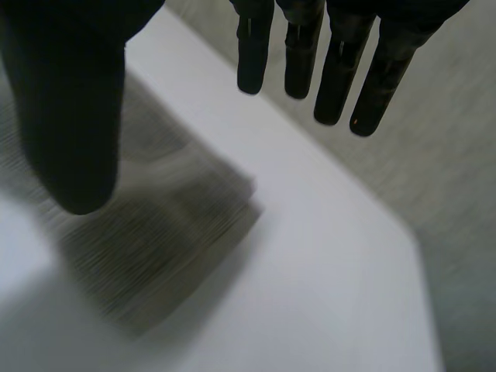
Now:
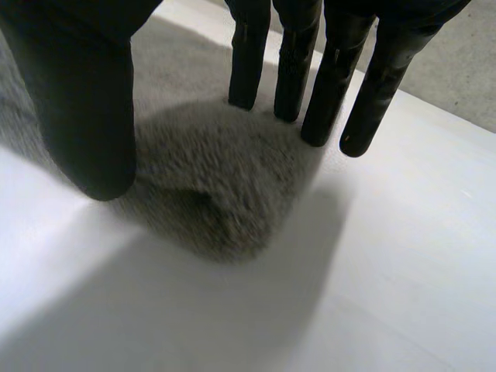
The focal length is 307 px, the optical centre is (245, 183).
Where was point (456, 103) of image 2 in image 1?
[327, 142]
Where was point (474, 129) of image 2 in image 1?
[333, 168]
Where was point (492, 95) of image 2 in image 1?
[353, 143]
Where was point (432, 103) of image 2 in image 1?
[310, 137]
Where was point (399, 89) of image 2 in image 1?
[285, 117]
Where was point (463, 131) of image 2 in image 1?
[318, 168]
